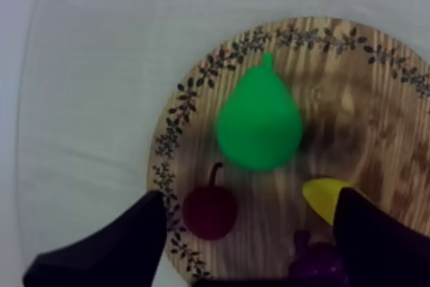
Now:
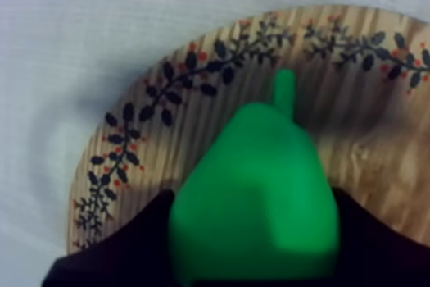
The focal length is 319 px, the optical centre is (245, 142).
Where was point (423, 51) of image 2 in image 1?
[342, 34]
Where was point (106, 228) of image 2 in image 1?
[174, 153]
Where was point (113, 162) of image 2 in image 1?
[181, 111]
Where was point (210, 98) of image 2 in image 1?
[232, 72]
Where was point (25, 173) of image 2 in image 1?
[120, 130]
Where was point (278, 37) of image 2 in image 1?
[263, 38]
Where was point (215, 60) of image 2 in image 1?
[233, 52]
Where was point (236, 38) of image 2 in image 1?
[242, 40]
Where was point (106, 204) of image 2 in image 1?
[176, 137]
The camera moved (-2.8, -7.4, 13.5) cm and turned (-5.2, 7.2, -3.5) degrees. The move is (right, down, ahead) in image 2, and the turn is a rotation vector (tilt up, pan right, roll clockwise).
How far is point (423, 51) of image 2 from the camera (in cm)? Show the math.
Same point in image 1: (342, 34)
Lens distortion: too large to triangulate
Depth by eye ≈ 13.9 cm
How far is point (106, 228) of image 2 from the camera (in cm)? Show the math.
Same point in image 1: (174, 153)
Lens distortion: too large to triangulate
Depth by eye ≈ 16.6 cm
